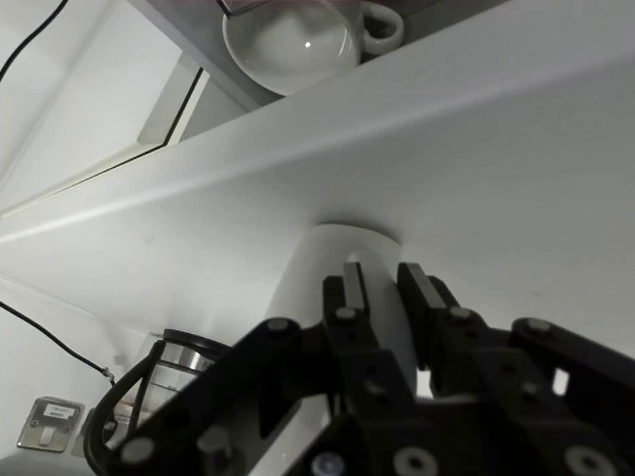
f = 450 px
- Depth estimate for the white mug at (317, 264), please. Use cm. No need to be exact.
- 19 cm.
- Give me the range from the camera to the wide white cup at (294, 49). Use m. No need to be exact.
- 0.34 m.
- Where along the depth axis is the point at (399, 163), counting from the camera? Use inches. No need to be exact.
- 6 in.
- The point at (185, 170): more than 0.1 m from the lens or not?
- Yes.
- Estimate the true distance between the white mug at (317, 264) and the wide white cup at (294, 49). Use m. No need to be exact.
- 0.22 m.
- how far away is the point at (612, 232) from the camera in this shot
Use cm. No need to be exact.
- 16 cm.
